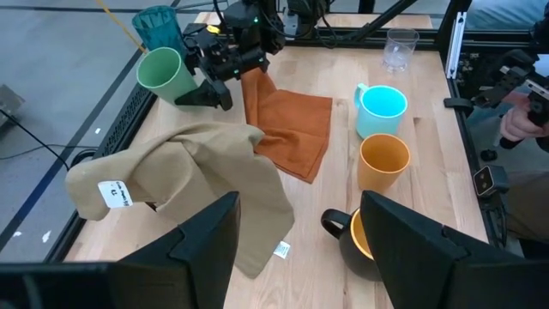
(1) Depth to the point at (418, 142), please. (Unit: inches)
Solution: 22.9 in
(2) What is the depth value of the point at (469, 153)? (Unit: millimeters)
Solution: 555 mm
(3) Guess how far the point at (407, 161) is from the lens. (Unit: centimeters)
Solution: 43.8 cm
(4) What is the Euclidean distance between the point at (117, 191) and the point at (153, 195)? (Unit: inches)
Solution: 1.8 in
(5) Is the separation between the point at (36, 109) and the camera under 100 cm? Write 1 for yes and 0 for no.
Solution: 0
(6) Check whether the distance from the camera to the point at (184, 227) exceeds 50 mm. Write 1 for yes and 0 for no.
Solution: 1
